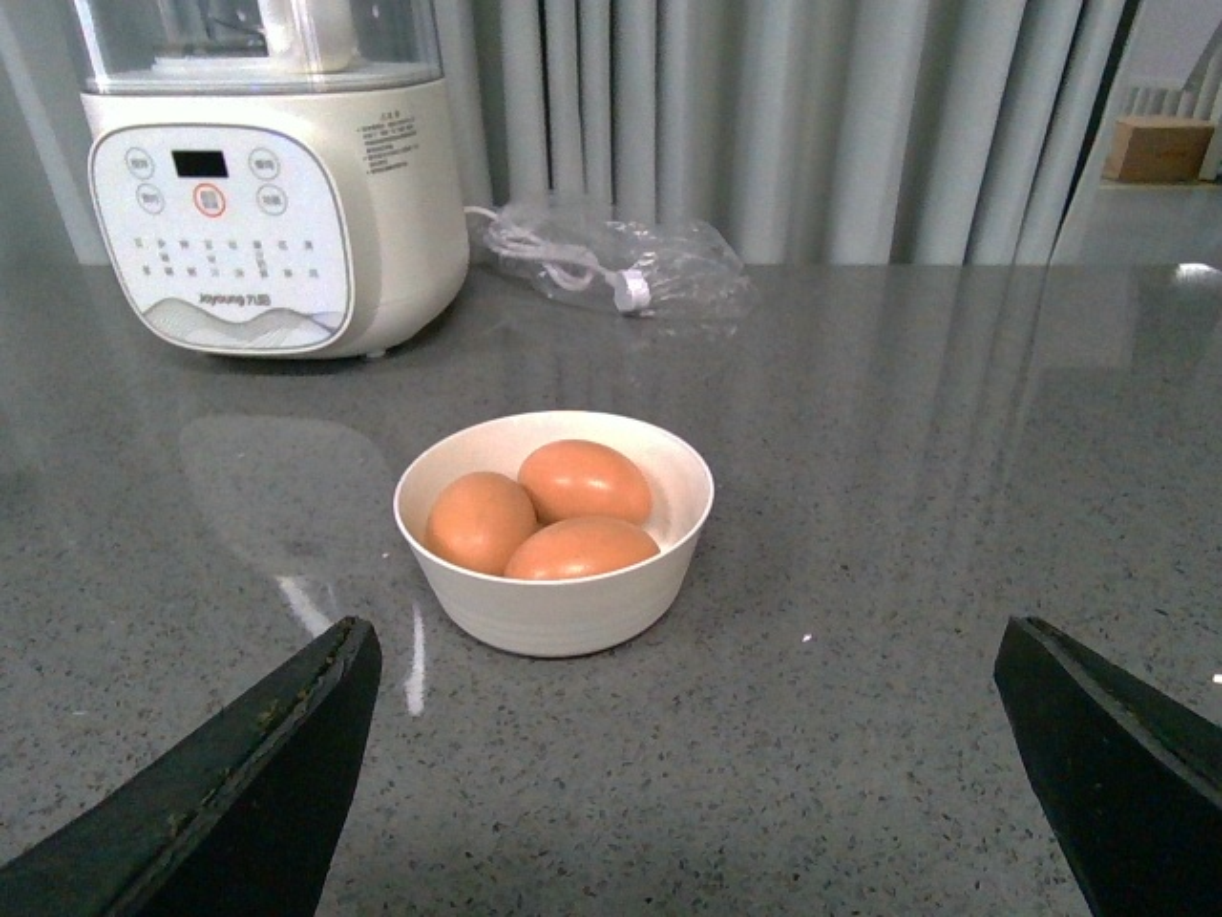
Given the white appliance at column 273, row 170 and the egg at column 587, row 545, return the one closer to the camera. egg
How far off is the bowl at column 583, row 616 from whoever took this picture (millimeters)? 252
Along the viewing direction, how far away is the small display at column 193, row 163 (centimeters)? 41.8
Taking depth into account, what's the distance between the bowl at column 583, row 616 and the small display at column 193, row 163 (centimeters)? 35.3
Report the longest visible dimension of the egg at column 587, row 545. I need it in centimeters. 5.0
